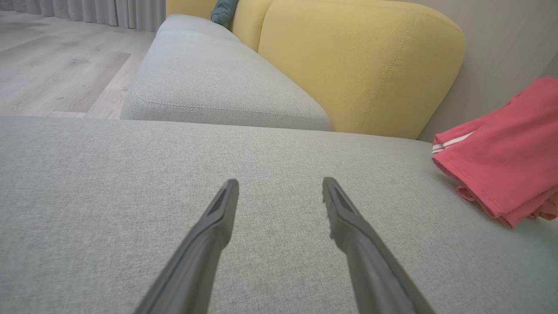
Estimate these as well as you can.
Operator: Which one is farther, camera-wise: pixel (x=295, y=214) or pixel (x=349, y=49)?
Robot: pixel (x=349, y=49)
Operator: Which one is farther, camera-wise: pixel (x=468, y=109) or pixel (x=340, y=236)?
Robot: pixel (x=468, y=109)
Operator: Which one is farther, camera-wise: pixel (x=231, y=153) or pixel (x=142, y=97)?
Robot: pixel (x=142, y=97)
Operator: camera to pixel (x=145, y=274) distance pls
In cm, please. A rough figure will do.
Robot: 14 centimeters
